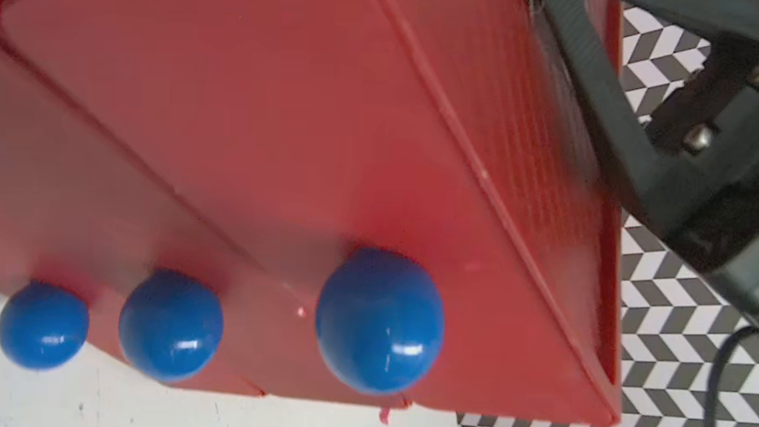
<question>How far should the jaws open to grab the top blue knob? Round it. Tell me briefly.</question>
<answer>The top blue knob: about 3 cm.</answer>
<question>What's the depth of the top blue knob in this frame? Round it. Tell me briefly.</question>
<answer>Roughly 12 cm.</answer>
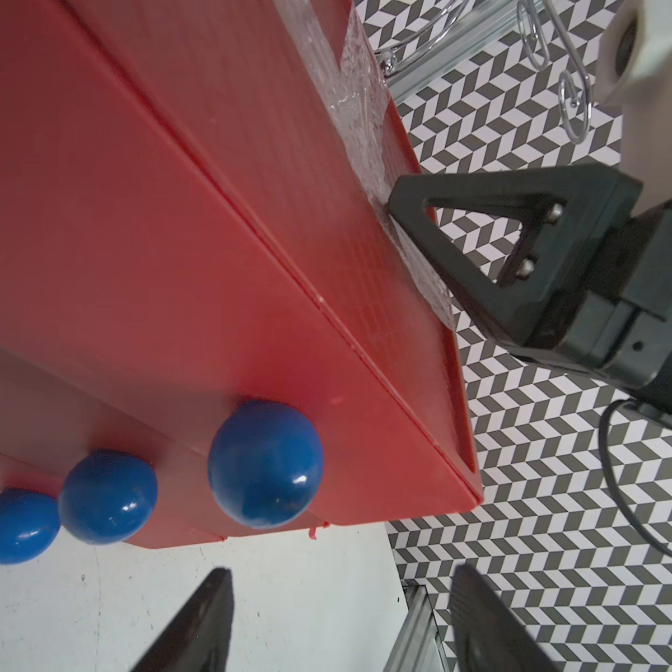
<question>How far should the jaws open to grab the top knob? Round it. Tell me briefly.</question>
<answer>The top knob: about 3 cm.</answer>
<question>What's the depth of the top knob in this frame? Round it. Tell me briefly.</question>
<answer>Roughly 9 cm.</answer>
